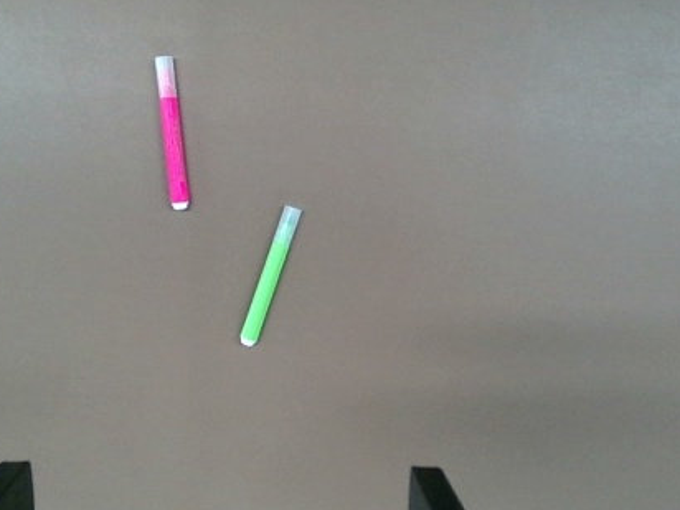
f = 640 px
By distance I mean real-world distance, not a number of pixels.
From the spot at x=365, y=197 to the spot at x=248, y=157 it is 11.0 centimetres.
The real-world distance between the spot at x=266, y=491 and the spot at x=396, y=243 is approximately 26.7 centimetres.
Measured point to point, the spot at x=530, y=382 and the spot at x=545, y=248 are 12.6 centimetres apart.
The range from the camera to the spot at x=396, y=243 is 58.8 centimetres.
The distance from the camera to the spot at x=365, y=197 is 57.9 centimetres.
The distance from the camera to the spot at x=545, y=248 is 60.3 centimetres.
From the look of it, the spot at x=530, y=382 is 62.0 centimetres from the camera.
